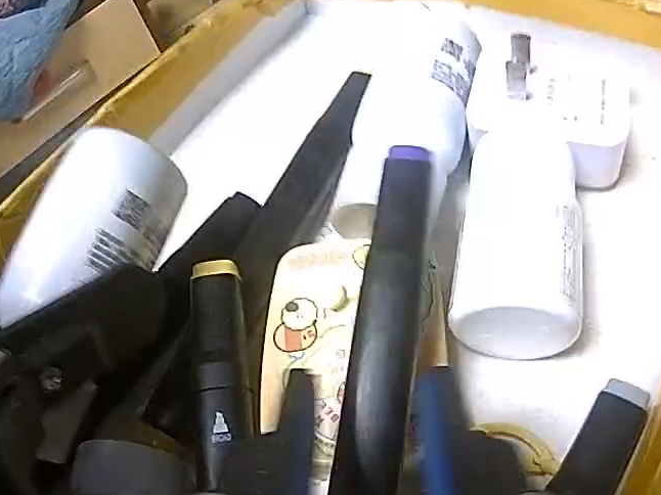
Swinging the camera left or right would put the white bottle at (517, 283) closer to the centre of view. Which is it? right
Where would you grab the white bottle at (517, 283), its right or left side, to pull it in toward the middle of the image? left
